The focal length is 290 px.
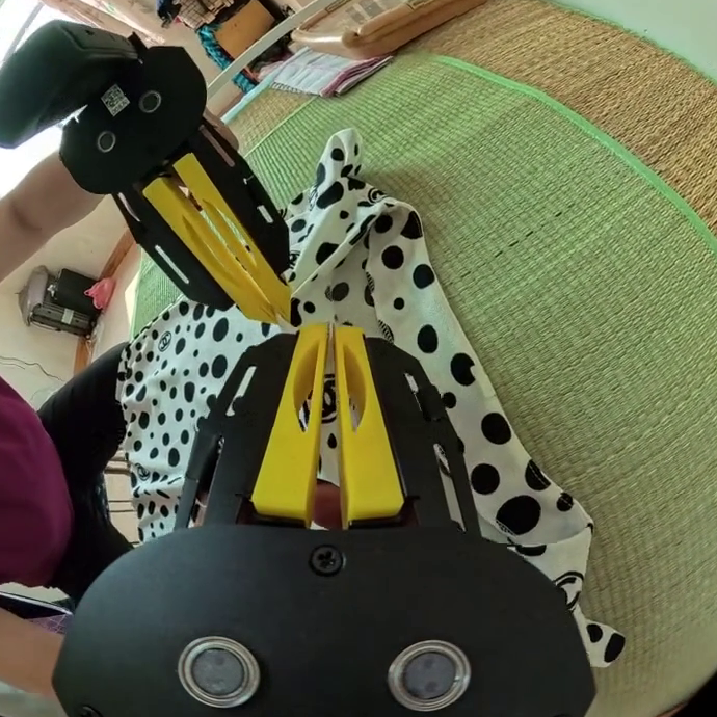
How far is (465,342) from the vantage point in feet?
0.56

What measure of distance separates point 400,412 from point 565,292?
0.15 m

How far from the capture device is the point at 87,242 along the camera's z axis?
6.819 ft

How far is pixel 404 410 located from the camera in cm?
8.4

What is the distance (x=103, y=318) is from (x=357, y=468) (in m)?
3.65

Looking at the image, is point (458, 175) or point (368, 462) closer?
point (368, 462)

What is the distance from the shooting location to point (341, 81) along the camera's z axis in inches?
11.75

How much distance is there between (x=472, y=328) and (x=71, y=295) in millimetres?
3794

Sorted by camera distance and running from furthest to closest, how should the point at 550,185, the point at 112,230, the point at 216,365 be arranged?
1. the point at 112,230
2. the point at 216,365
3. the point at 550,185

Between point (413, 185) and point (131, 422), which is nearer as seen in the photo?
point (413, 185)

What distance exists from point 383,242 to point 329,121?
0.821ft

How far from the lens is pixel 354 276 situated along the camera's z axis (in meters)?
0.22

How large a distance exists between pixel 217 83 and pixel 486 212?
0.75 metres

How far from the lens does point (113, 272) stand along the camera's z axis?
244.4 cm

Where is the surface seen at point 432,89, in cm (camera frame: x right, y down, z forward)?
(9.3, -29.3, 23.1)

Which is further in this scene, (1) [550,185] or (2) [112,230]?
(2) [112,230]

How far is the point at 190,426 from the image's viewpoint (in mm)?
296

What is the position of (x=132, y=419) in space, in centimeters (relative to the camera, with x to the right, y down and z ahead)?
(-33.0, 9.8, 34.3)

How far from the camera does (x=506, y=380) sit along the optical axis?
0.16 m

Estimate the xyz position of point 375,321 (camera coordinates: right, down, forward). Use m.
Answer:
(0.012, -0.026, 0.204)

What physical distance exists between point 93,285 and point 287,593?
3.93 m

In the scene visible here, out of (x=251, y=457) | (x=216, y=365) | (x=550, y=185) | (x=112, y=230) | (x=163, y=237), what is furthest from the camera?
(x=112, y=230)

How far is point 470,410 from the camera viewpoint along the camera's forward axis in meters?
0.16
